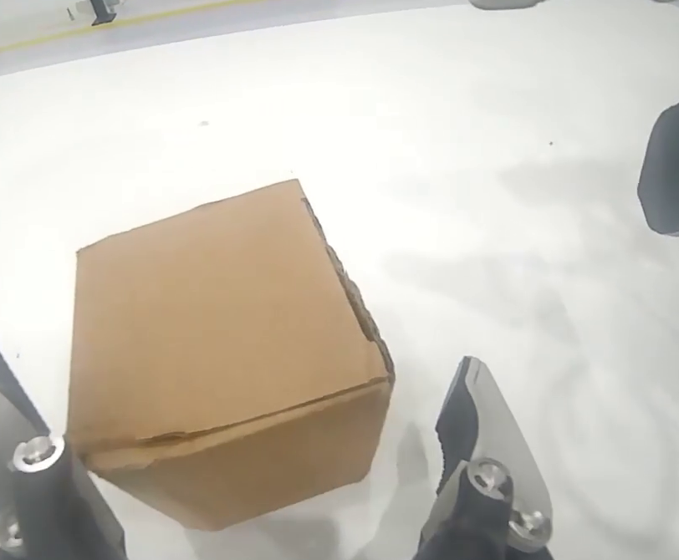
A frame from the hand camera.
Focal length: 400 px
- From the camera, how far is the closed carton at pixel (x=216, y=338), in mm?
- approximately 101 millimeters
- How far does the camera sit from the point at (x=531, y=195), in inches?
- approximately 10.5 inches
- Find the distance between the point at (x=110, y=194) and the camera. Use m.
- approximately 0.279 meters
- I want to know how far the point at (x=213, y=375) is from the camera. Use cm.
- approximately 9.4 centimeters
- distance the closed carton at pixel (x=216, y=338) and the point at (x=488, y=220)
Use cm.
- approximately 19.7 centimeters
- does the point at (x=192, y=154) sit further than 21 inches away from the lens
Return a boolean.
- false
